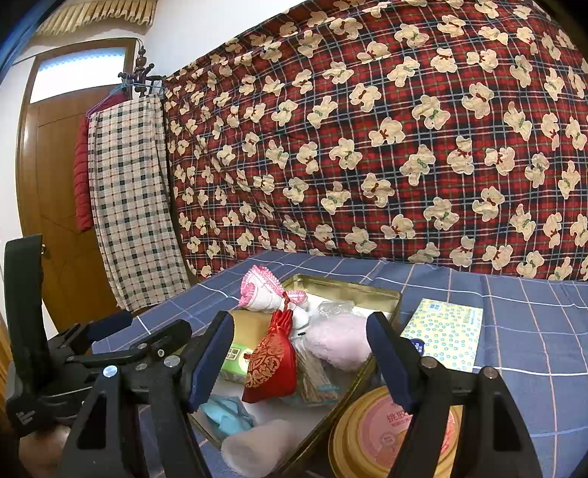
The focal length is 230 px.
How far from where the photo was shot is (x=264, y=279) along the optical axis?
313 millimetres

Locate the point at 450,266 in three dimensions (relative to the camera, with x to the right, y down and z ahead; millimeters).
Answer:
(347, 55, 426)

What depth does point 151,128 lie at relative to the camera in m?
0.794

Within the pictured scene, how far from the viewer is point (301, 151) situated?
0.527 metres

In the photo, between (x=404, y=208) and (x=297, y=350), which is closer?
(x=297, y=350)

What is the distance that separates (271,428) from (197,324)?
0.278m

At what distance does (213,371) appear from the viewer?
0.077m

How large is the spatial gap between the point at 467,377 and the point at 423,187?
423mm

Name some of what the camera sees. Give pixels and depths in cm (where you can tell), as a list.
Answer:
- pale translucent roll (259, 446): 10.6 cm
- blue checked cloth (541, 315)
- pink label (372, 439): 10.8 cm
- red brocade pouch (270, 362): 19.6 cm
- shallow gold tin tray (372, 292): 32.3 cm

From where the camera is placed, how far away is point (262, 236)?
74.8cm

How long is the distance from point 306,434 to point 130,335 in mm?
376

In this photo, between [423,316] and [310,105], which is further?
[310,105]

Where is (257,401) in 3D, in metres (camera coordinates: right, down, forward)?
(-0.039, 0.166, 0.192)

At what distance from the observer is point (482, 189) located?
0.330 m

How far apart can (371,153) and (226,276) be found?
447 mm

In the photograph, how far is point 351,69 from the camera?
0.407 meters

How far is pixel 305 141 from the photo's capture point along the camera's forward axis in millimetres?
515

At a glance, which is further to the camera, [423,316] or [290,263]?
[290,263]
